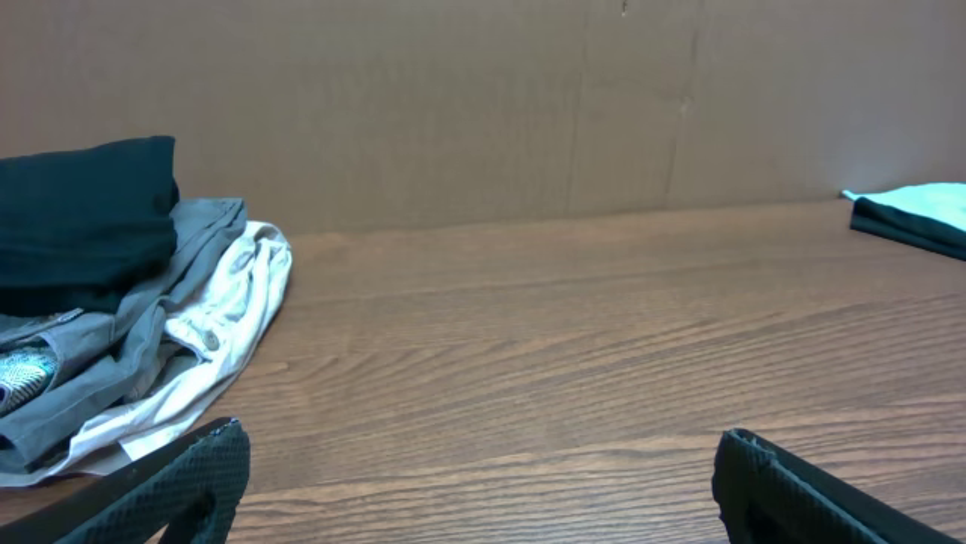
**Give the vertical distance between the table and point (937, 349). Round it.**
About 0 inches

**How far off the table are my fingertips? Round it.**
About 7 inches

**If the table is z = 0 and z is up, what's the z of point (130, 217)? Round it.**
About 5 inches

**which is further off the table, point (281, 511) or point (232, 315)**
Point (232, 315)

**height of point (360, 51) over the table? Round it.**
About 8 inches

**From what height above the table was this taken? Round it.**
About 10 inches

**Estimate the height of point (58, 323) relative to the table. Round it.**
About 4 inches

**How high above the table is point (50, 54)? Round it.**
About 8 inches

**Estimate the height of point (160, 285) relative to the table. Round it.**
About 3 inches

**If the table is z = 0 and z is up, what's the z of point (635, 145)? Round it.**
About 4 inches

